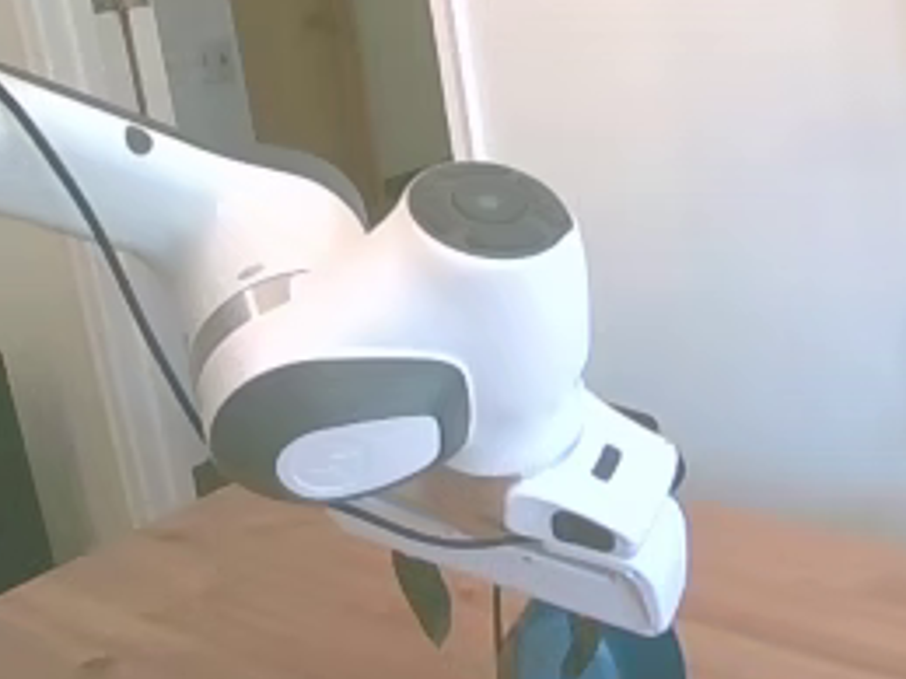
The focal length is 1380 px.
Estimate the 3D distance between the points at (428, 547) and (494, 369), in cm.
18.7
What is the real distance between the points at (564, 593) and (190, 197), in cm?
27.6
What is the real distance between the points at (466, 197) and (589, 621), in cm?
27.3
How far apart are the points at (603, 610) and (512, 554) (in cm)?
5.5
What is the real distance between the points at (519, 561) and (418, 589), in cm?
9.7
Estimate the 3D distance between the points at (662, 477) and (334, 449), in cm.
17.5
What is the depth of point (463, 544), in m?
0.72
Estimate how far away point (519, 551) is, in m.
0.71
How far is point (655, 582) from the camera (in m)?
0.67
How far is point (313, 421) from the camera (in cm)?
55.5
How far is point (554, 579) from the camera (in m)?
0.71
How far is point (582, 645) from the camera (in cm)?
75.3
